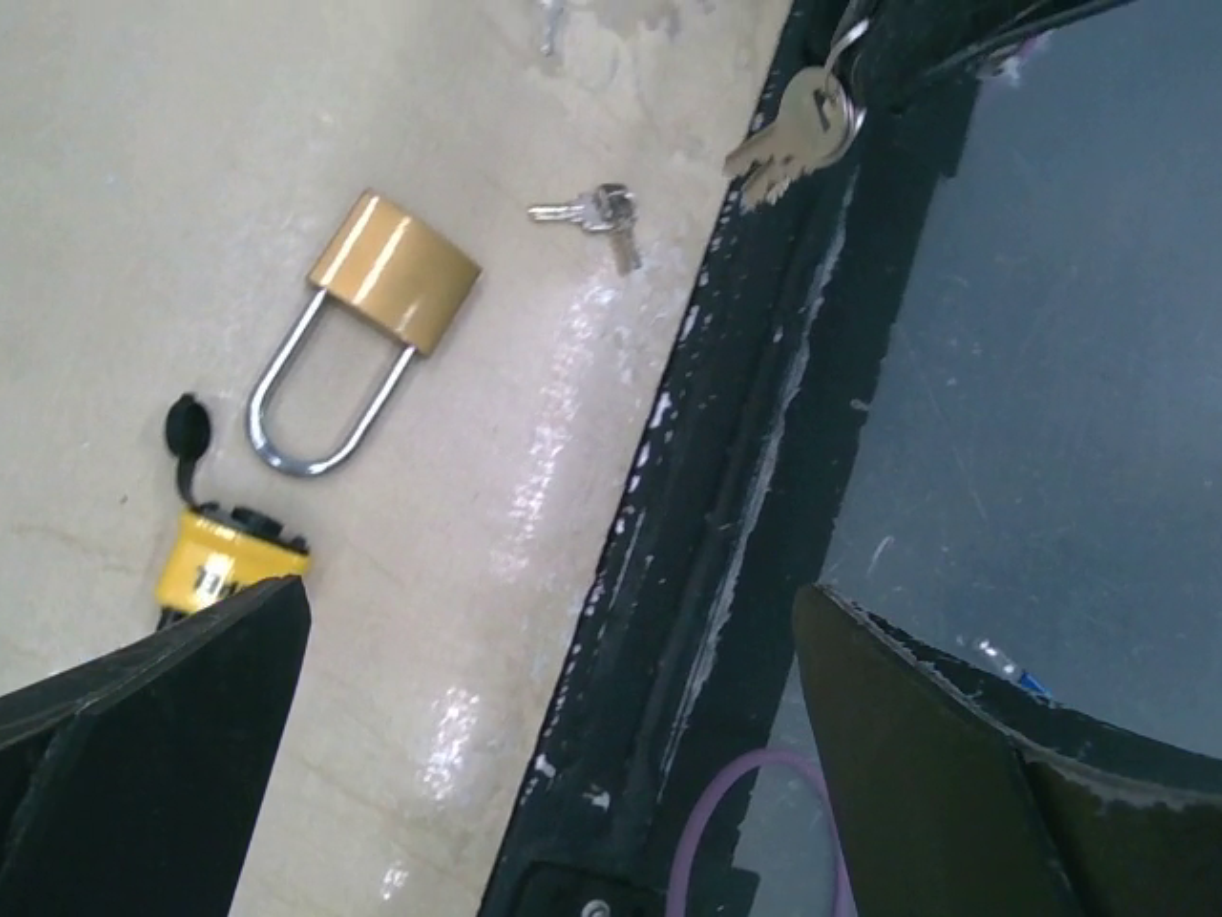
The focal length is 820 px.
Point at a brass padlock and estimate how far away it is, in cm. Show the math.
Pixel: (396, 272)
Edges: (270, 465), (427, 226)
Apparent size = √((427 - 270)² + (465 - 226)²) = 286 px
Actual size ≈ 11.4 cm
Depth = focal length × actual size / apparent size = 820 × 11.4 / 286 = 32.7 cm
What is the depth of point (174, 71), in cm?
31.7
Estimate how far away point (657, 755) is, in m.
0.375
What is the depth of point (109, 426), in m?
0.304
